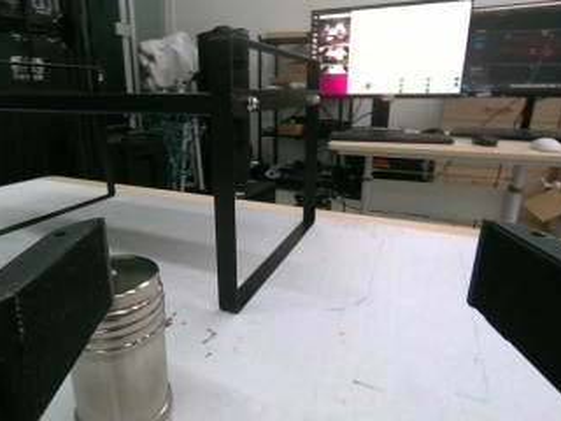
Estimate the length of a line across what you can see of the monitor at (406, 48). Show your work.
True span ≈ 59.8 cm
Endpoints: (311, 52), (465, 47)
Span in the image = √((465 - 311)² + (52 - 47)²) = 154 px
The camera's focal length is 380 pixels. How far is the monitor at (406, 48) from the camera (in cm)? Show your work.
Depth = focal length × true span / span in the image = 380 × 59.8 / 154 = 147.6 cm
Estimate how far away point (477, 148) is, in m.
1.219
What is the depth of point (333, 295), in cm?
29.0
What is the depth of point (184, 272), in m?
0.326
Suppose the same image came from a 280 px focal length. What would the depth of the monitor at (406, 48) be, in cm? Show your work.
Depth = focal length × true span / span in the image = 280 × 59.8 / 154 = 108.7 cm
